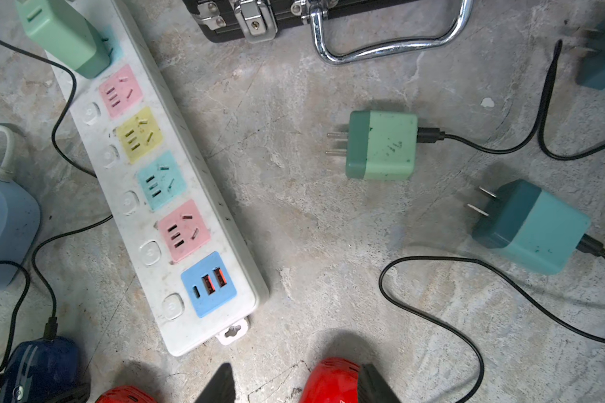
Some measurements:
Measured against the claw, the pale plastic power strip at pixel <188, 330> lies left.
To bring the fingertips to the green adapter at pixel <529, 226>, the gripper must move 0.145m to the right, 0.015m up and 0.086m forward.
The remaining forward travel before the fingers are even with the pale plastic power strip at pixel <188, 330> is 0.076m.
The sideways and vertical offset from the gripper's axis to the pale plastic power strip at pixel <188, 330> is 0.075m to the left and 0.058m down.
